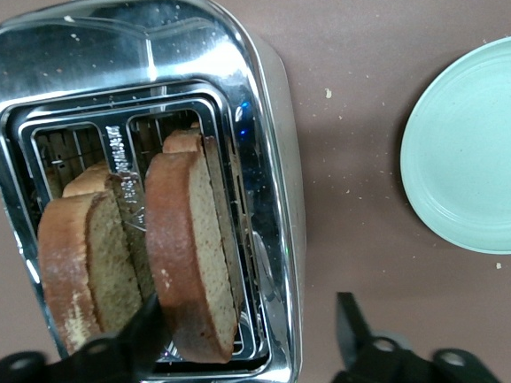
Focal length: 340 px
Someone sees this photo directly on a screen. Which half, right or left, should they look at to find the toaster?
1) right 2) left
2) left
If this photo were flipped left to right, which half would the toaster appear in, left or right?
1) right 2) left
1) right
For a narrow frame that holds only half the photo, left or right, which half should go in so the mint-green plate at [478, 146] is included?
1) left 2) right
2) right
